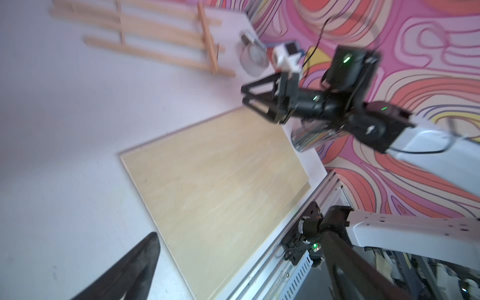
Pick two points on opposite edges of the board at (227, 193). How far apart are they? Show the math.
Real span ≈ 32.1 cm
Edge pixels: (192, 126), (256, 248)
Apparent span = √((256 - 192)² + (248 - 126)²) = 138 px
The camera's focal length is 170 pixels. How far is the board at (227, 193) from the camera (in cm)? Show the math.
Depth = focal length × real span / apparent span = 170 × 32.1 / 138 = 39.5 cm
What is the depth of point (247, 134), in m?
0.50
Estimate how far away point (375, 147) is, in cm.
28.3
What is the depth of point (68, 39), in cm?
32.9
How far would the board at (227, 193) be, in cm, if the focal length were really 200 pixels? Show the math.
Depth = focal length × real span / apparent span = 200 × 32.1 / 138 = 46.5 cm
